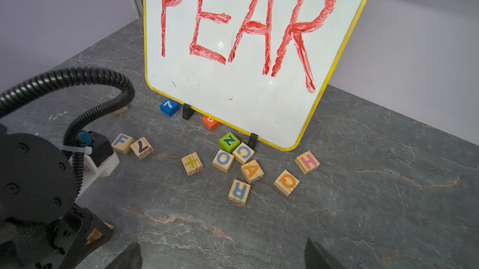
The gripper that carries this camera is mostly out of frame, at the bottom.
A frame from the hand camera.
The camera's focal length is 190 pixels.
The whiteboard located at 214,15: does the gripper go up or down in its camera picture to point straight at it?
Up.
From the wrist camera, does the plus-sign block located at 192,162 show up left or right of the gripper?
Left.
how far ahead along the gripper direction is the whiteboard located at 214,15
29.8 cm.
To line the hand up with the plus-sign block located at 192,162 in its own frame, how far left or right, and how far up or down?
Left by 5.6 cm, down by 8.6 cm.
